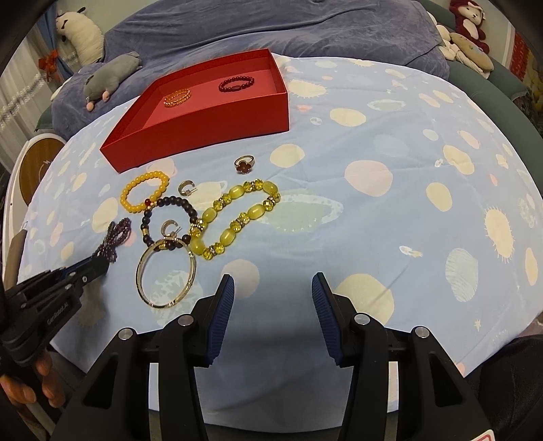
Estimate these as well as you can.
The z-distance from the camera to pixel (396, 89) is 26.6 cm.
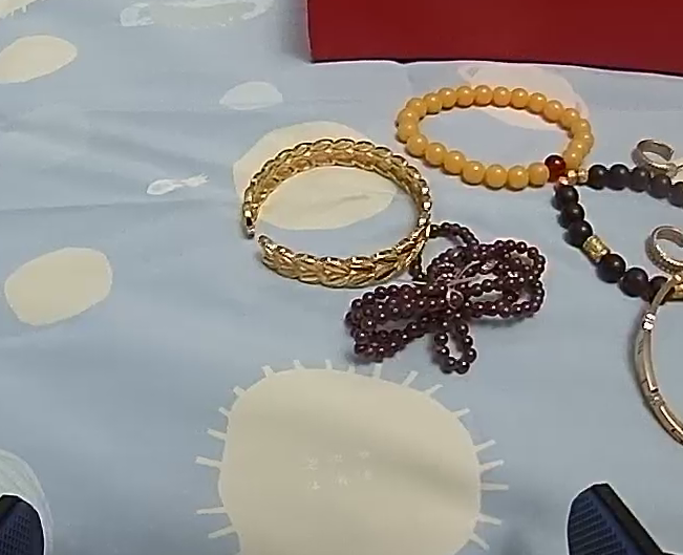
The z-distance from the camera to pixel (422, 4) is 23.6 cm.
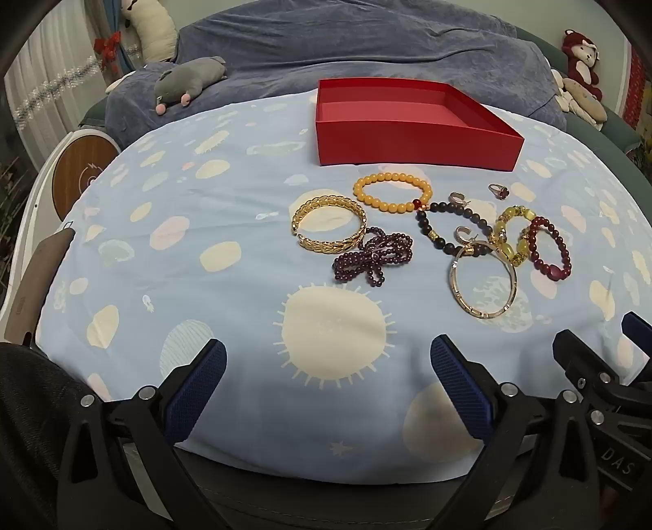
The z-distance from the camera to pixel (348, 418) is 11.1 cm.
